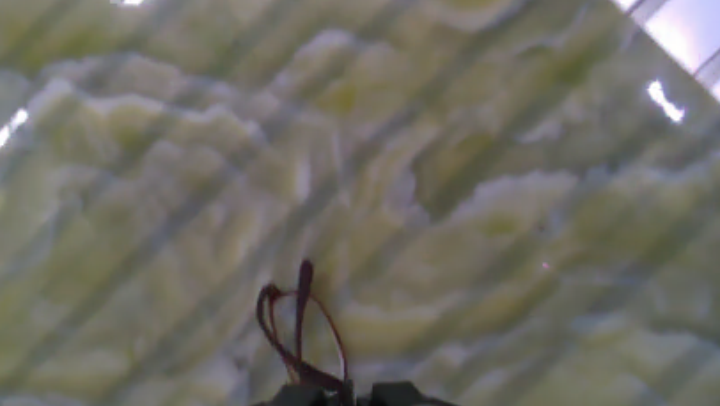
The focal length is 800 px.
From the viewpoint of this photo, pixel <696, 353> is 13.3 inches away.
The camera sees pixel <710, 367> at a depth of 13.3 inches.
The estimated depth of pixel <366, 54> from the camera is 14.5 inches.
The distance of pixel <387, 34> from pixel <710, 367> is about 7.9 inches.
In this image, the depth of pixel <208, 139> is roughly 14.9 inches.
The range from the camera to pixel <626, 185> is 13.6 inches.
